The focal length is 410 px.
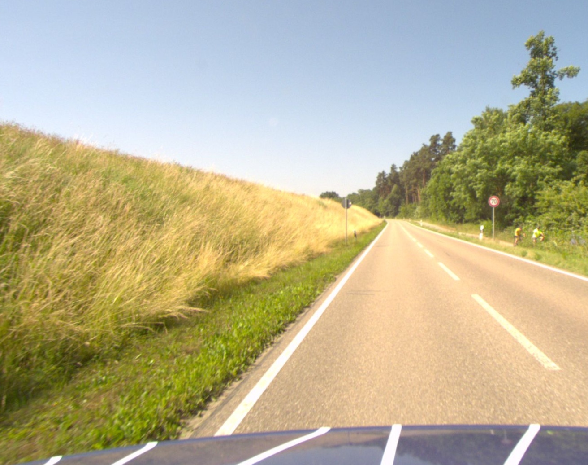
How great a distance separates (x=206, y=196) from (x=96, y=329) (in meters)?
11.1

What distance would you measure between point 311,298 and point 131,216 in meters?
5.52

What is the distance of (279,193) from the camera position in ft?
106

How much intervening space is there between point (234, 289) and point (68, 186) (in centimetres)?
477

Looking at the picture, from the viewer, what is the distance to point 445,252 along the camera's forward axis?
17.6 metres

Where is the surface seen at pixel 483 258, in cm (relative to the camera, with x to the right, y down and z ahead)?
(710, 101, 1404)

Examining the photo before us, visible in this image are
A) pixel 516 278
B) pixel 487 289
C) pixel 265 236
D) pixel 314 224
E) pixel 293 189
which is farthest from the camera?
pixel 293 189

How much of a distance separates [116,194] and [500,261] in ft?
38.7

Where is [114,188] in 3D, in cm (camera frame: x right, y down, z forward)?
(-414, -110, 1149)

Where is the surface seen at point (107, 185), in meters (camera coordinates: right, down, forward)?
(-4.80, -1.32, 12.81)

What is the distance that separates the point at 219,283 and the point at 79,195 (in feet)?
11.9

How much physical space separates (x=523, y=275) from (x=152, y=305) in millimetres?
8688

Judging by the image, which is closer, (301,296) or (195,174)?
(301,296)

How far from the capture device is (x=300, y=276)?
1105 cm

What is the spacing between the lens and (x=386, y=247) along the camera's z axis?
22.7 meters

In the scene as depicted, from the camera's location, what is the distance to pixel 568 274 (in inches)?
369

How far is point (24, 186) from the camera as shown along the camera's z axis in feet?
28.5

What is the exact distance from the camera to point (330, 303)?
8.48 meters

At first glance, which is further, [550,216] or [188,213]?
[550,216]

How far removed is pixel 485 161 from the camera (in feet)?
117

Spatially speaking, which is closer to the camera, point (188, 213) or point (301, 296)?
point (301, 296)

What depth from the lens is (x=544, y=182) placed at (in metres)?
30.6

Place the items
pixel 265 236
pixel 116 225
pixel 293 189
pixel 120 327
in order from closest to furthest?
pixel 120 327 < pixel 116 225 < pixel 265 236 < pixel 293 189
